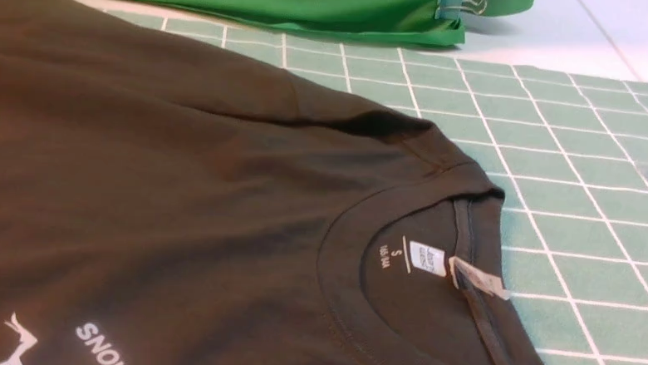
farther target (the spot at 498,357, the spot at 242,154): the spot at 242,154
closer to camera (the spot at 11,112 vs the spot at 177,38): the spot at 11,112
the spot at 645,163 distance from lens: 21.7 in
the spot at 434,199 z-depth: 15.6 in
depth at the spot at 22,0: 22.0 in
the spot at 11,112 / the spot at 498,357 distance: 12.1 in
